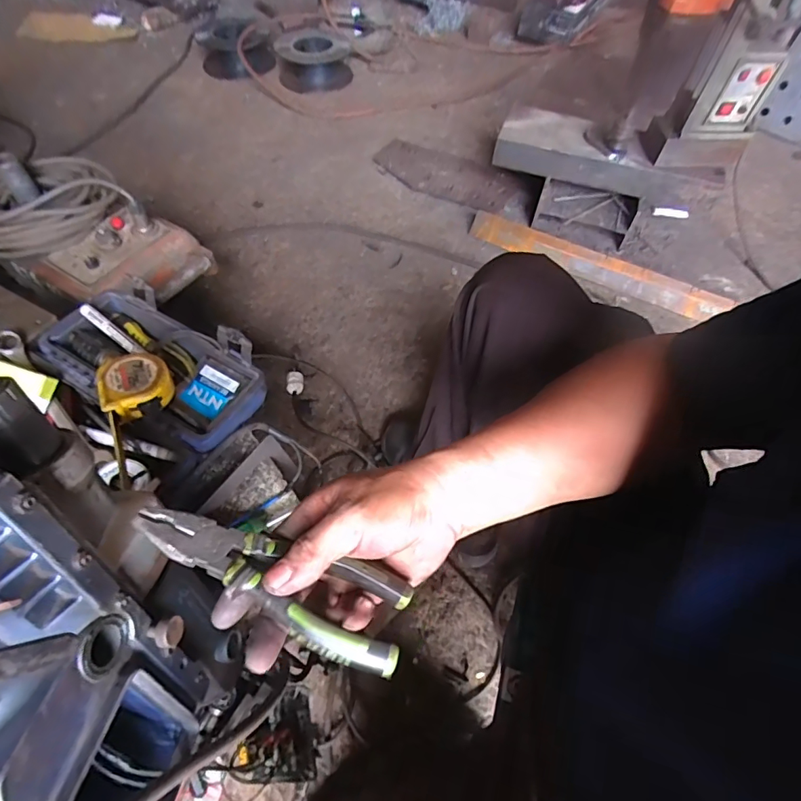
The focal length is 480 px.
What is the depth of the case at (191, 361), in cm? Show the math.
Edges: (40, 333), (259, 408)
Actual size parallel to the image plane ≈ 28.2 cm
Size in the image = √((259 - 40)² + (408 - 333)²) = 231 px
Depth = focal length · actual size / size in the image = 480 · 28.2 / 231 = 58.6 cm
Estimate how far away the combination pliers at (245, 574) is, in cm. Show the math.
Edges: (133, 523), (406, 607)
Actual size parallel to the image plane ≈ 17.4 cm
Size in the image = √((406 - 133)² + (607 - 523)²) = 286 px
Depth = focal length · actual size / size in the image = 480 · 17.4 / 286 = 29.2 cm
